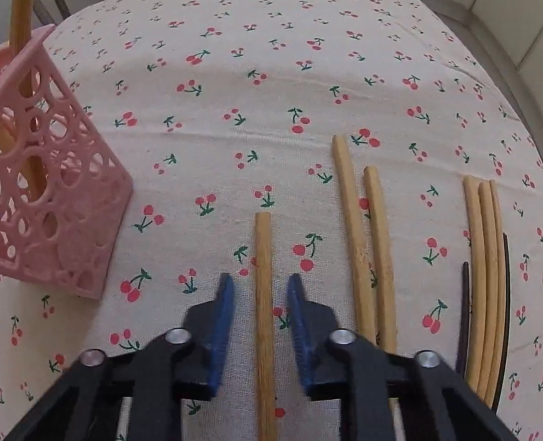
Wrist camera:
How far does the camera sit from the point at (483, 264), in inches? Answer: The point at (483, 264) appears at a camera distance of 5.0 inches.
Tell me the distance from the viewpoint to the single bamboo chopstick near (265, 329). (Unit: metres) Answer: The z-distance from the camera to the single bamboo chopstick near (265, 329) is 0.118 metres.
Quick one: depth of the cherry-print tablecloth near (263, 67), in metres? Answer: Relative to the camera, the cherry-print tablecloth near (263, 67) sits at a depth of 0.170 metres.
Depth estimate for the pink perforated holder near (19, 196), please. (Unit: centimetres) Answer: The camera sees the pink perforated holder near (19, 196) at a depth of 6.2 centimetres.
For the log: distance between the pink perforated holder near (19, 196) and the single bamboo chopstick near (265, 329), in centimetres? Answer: The distance of the pink perforated holder near (19, 196) from the single bamboo chopstick near (265, 329) is about 10.9 centimetres.
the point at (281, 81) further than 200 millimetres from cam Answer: no
